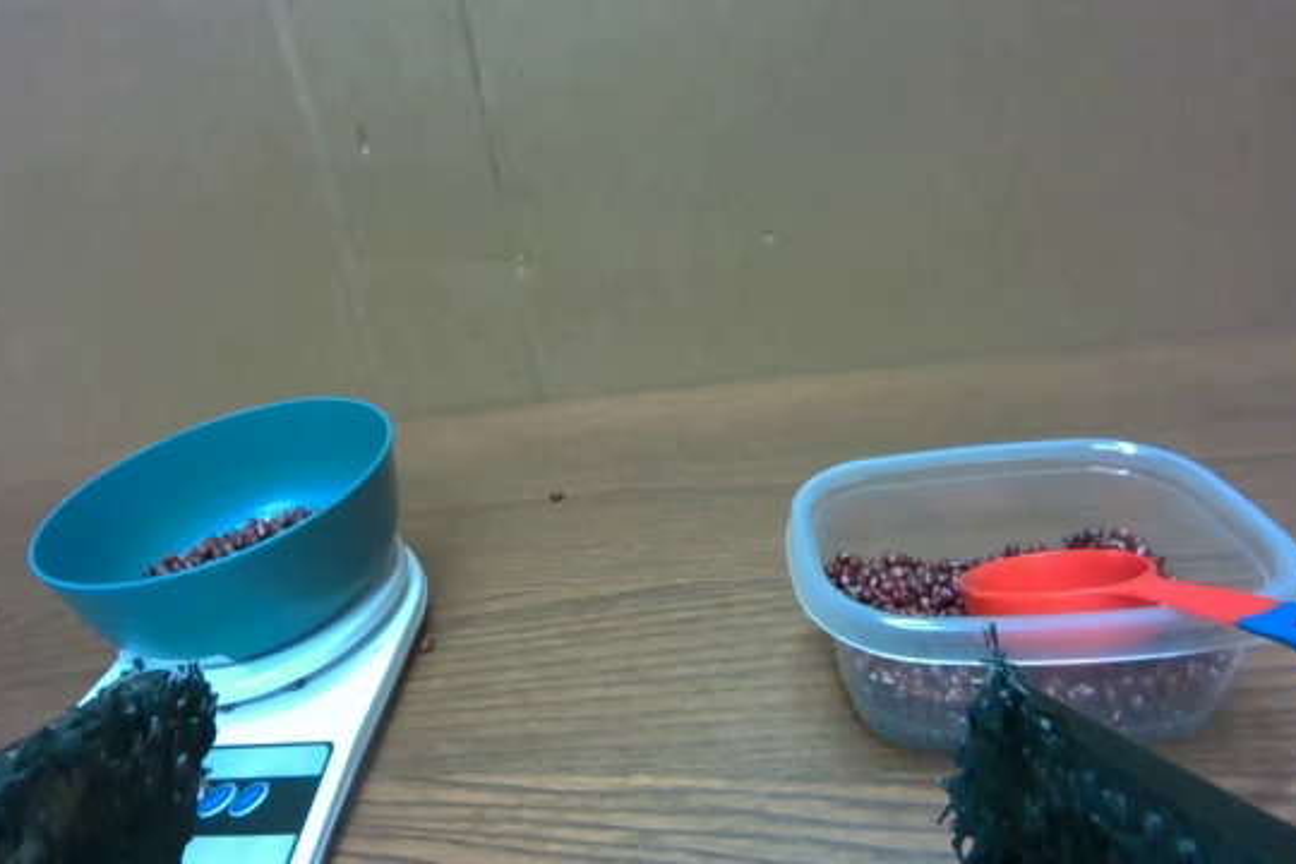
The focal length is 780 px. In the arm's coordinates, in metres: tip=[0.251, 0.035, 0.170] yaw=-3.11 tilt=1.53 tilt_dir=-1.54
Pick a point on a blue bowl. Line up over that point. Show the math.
Blue bowl: at (294, 454)
Spot straight below the gripper: below the picture
Error right in the picture ≈ -0.195 m
Error up in the picture ≈ 0.324 m
Picture right, in the arm's axes = (cos(yaw), sin(yaw)) = (cos(-3.11), sin(-3.11)) = (-1.000, -0.032)
Picture up, in the arm's axes = (-sin(yaw), cos(yaw)) = (0.032, -1.000)
Move = error right × picture right + error up × picture up = -0.195 × (-1.000, -0.032) + 0.324 × (0.032, -1.000) = (0.205, -0.318) m
Goal = tip + move = (0.251, 0.035) + (0.205, -0.318) = (0.456, -0.283) m
Length of the move = √(0.205² + (-0.318)²) = 0.378 m
Lined up before the move (within 0.02 m)? 0.378 ≥ 0.02, so no
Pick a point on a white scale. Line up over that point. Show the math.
White scale: at (303, 697)
Spot straight below the gripper: below the picture
Error right in the picture ≈ -0.158 m
Error up in the picture ≈ 0.183 m
Picture right, in the arm's axes = (cos(yaw), sin(yaw)) = (cos(-3.11), sin(-3.11)) = (-1.000, -0.032)
Picture up, in the arm's axes = (-sin(yaw), cos(yaw)) = (0.032, -1.000)
Move = error right × picture right + error up × picture up = -0.158 × (-1.000, -0.032) + 0.183 × (0.032, -1.000) = (0.164, -0.178) m
Goal = tip + move = (0.251, 0.035) + (0.164, -0.178) = (0.415, -0.143) m
Length of the move = √(0.164² + (-0.178)²) = 0.242 m
Lined up before the move (within 0.02 m)? 0.242 ≥ 0.02, so no
